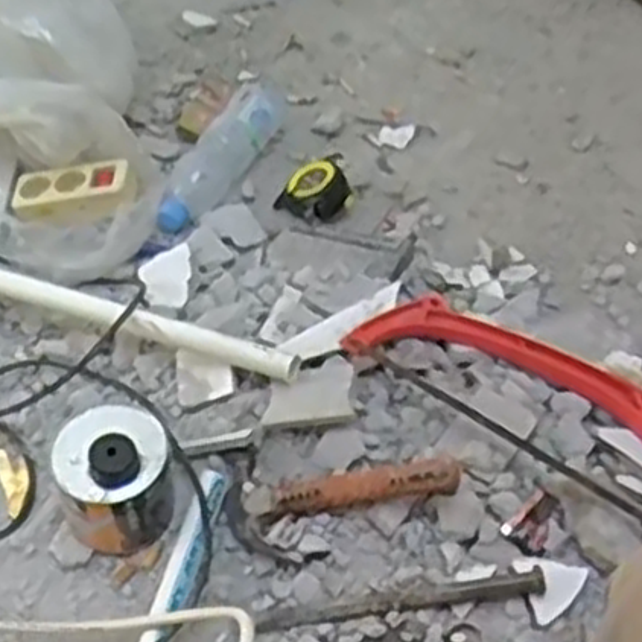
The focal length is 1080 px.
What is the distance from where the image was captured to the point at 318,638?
876mm

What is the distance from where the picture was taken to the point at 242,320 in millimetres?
1066

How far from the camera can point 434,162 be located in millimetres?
1266

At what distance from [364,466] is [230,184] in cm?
41.4

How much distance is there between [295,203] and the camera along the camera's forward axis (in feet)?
3.971

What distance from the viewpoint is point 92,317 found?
3.456 ft

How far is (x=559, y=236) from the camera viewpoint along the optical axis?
1178 millimetres

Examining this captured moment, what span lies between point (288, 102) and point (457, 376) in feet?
1.695

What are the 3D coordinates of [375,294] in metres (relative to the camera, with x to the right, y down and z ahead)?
(0.052, -0.026, 1.051)

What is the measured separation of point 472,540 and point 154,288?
1.381 ft

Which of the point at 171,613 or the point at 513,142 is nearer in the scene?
the point at 171,613

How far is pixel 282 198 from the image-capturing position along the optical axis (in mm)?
1226

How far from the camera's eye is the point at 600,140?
128.7 cm

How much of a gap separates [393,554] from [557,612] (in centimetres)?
13.7

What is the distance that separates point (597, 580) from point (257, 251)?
0.488 metres

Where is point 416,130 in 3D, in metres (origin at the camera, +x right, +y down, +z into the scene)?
(0.115, -0.232, 1.311)

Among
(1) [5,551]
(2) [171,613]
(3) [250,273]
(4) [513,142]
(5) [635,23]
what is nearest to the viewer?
(2) [171,613]

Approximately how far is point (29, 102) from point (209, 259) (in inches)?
10.77

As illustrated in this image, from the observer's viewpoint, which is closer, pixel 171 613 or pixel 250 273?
pixel 171 613

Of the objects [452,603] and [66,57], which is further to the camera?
[66,57]

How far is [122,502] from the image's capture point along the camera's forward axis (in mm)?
881

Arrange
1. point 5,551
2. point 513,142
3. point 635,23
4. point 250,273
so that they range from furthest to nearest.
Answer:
1. point 635,23
2. point 513,142
3. point 250,273
4. point 5,551

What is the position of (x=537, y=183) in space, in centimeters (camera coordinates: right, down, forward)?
(24.6, -15.7, 124.0)
